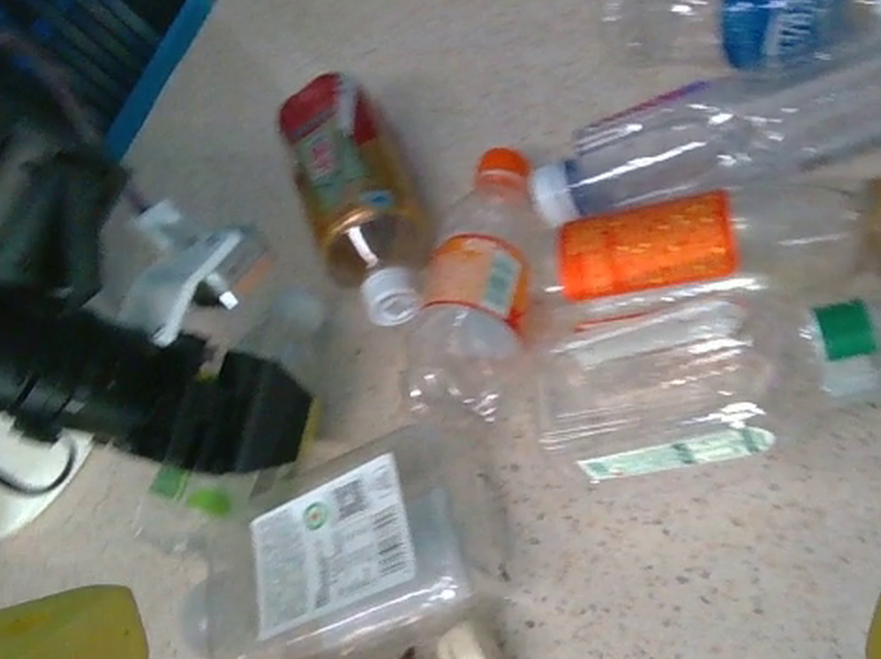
In this wrist-cam shot, is the white label seen at column 332, row 547 right of the fingers? (yes/no)

No

Work out how far the gripper fingertips are from the brown bottle seen at column 358, row 191. (in centimeters) No need to be exact.

Approximately 35 cm

How far is the white label seen at column 332, row 547 beyond where the jaws currently end, along the gripper axis in centimeters? No need to be exact.

Approximately 19 cm

Could you work out how far sideways the hand needs to shift to line up with the white cap seen at column 390, row 294 in centimeters? No need to be exact.

Left by 6 cm

Distance the end effector must still advance to come level with the white cap seen at column 390, row 294 in centimeters? No need to be exact.

Approximately 30 cm

